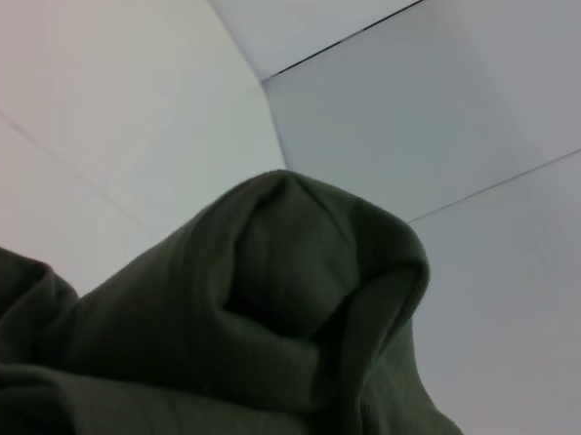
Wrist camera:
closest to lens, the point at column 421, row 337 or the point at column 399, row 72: The point at column 421, row 337
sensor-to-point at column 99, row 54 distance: 45.7 centimeters
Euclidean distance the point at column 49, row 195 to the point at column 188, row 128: 29.3 centimeters
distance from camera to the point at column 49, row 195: 31.3 centimeters
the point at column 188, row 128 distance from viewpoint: 59.4 centimeters
